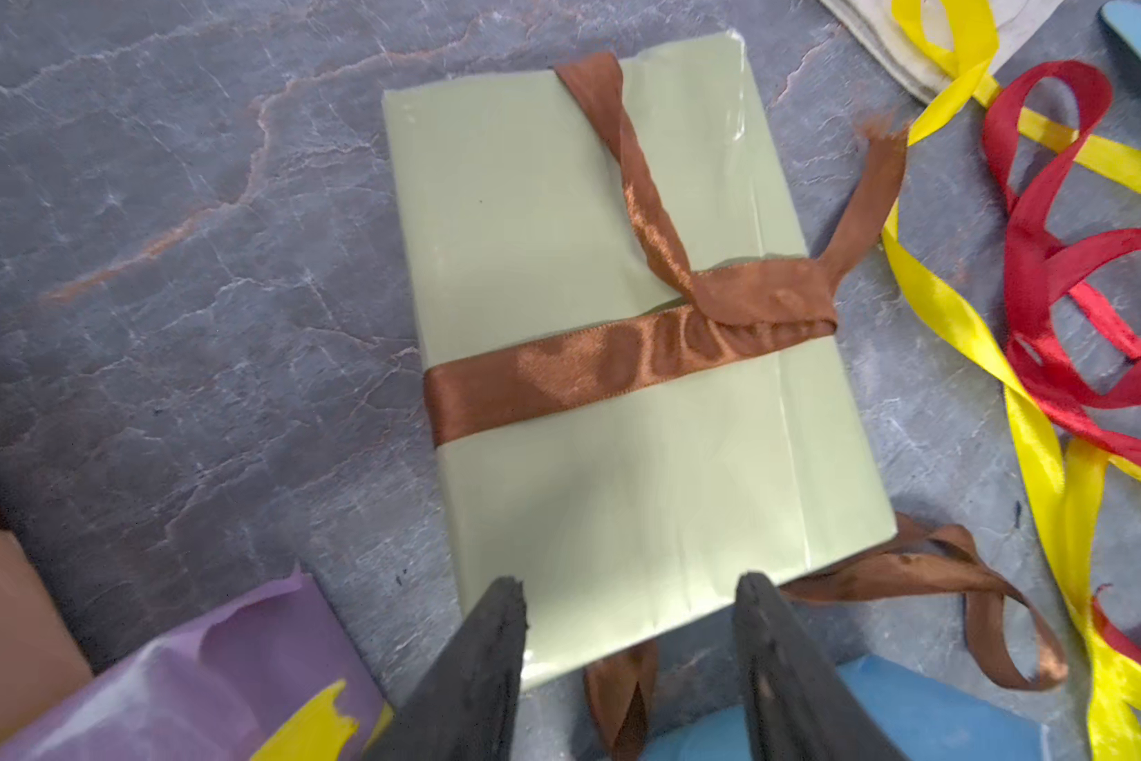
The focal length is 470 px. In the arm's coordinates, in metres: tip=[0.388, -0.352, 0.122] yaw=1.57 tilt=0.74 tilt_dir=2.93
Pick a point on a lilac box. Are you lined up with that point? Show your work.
Lilac box: at (202, 665)
Where the gripper would land if it went straight down: (593, 566)
Offset right in the picture ≈ -0.088 m
Offset up in the picture ≈ -0.014 m
Picture right, in the arm's axes = (cos(yaw), sin(yaw)) = (cos(1.57), sin(1.57)) = (0.001, 1.000)
Picture up, in the arm's axes = (-sin(yaw), cos(yaw)) = (-1.000, 0.001)
Move = offset right × picture right + offset up × picture up = -0.088 × (0.001, 1.000) + (-0.014) × (-1.000, 0.001) = (0.014, -0.088) m
Target = tip + move = (0.388, -0.352) + (0.014, -0.088) = (0.402, -0.440) m
Distance to move = √(0.014² + (-0.088)²) = 0.089 m
Lined up (within 0.02 m)? 0.089 ≥ 0.02, so no
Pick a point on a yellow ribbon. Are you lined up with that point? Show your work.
Yellow ribbon: at (318, 714)
Where the gripper would land if it went straight down: (593, 566)
Offset right in the picture ≈ -0.066 m
Offset up in the picture ≈ -0.027 m
Picture right, in the arm's axes = (cos(yaw), sin(yaw)) = (cos(1.57), sin(1.57)) = (0.001, 1.000)
Picture up, in the arm's axes = (-sin(yaw), cos(yaw)) = (-1.000, 0.001)
Move = offset right × picture right + offset up × picture up = -0.066 × (0.001, 1.000) + (-0.027) × (-1.000, 0.001) = (0.027, -0.066) m
Target = tip + move = (0.388, -0.352) + (0.027, -0.066) = (0.415, -0.418) m
Distance to move = √(0.027² + (-0.066)²) = 0.071 m
Lined up (within 0.02 m)? 0.071 ≥ 0.02, so no
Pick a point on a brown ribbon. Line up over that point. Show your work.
Brown ribbon: at (619, 363)
Where the gripper would land if it went straight down: (593, 566)
Offset right in the picture ≈ 0.007 m
Offset up in the picture ≈ 0.055 m
Picture right, in the arm's axes = (cos(yaw), sin(yaw)) = (cos(1.57), sin(1.57)) = (0.001, 1.000)
Picture up, in the arm's axes = (-sin(yaw), cos(yaw)) = (-1.000, 0.001)
Move = offset right × picture right + offset up × picture up = 0.007 × (0.001, 1.000) + 0.055 × (-1.000, 0.001) = (-0.055, 0.007) m
Target = tip + move = (0.388, -0.352) + (-0.055, 0.007) = (0.333, -0.345) m
Distance to move = √((-0.055)² + 0.007²) = 0.055 m
Lined up before the move (within 0.02 m)? 0.055 ≥ 0.02, so no
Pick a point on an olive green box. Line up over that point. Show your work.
Olive green box: at (598, 219)
Where the gripper would land if it went straight down: (593, 566)
Offset right in the picture ≈ -0.001 m
Offset up in the picture ≈ 0.099 m
Picture right, in the arm's axes = (cos(yaw), sin(yaw)) = (cos(1.57), sin(1.57)) = (0.001, 1.000)
Picture up, in the arm's axes = (-sin(yaw), cos(yaw)) = (-1.000, 0.001)
Move = offset right × picture right + offset up × picture up = -0.001 × (0.001, 1.000) + 0.099 × (-1.000, 0.001) = (-0.099, -0.001) m
Target = tip + move = (0.388, -0.352) + (-0.099, -0.001) = (0.289, -0.353) m
Distance to move = √((-0.099)² + (-0.001)²) = 0.099 m
Lined up before the move (within 0.02 m)? 0.099 ≥ 0.02, so no
